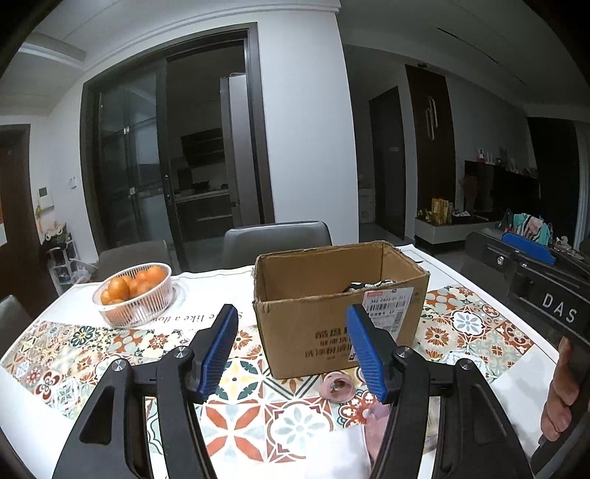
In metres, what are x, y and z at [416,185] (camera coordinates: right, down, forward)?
(1.462, -0.767, 2.320)

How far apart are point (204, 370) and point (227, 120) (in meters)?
1.78

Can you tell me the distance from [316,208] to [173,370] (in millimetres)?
1495

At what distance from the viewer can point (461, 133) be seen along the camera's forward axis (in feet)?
6.76

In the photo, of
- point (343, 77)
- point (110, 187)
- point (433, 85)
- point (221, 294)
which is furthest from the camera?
point (433, 85)

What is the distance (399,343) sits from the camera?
306 mm

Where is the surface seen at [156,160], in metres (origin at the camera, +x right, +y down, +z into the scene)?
(-1.009, -0.674, 1.370)

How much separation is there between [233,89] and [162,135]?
62.2cm

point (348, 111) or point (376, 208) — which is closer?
point (348, 111)

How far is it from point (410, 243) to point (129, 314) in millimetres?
2908

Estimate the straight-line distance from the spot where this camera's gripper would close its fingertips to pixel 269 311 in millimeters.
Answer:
131

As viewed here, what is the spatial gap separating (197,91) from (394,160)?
3.02 meters

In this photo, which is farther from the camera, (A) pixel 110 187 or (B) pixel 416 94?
(B) pixel 416 94

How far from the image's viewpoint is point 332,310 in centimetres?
26.2

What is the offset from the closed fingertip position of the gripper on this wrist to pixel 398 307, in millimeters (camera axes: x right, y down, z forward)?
(142, 41, 144)

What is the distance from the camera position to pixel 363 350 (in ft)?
0.29

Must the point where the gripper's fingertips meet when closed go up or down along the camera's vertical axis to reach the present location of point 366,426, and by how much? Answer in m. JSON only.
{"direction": "down", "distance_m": 0.155}

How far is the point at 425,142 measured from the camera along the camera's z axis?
6.863 ft

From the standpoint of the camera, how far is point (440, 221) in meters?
2.12

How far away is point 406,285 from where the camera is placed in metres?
0.26

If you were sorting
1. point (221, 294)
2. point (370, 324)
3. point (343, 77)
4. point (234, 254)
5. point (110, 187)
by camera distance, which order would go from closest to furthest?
point (370, 324)
point (221, 294)
point (234, 254)
point (343, 77)
point (110, 187)

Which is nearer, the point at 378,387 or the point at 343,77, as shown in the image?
the point at 378,387

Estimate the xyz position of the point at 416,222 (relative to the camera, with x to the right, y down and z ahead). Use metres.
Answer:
(1.475, -0.332, 2.390)

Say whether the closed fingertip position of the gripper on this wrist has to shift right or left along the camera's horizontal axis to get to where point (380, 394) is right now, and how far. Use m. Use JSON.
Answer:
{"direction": "right", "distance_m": 0.031}

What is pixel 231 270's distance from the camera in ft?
2.32

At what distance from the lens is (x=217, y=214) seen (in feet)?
10.68

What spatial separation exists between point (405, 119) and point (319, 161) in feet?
5.74
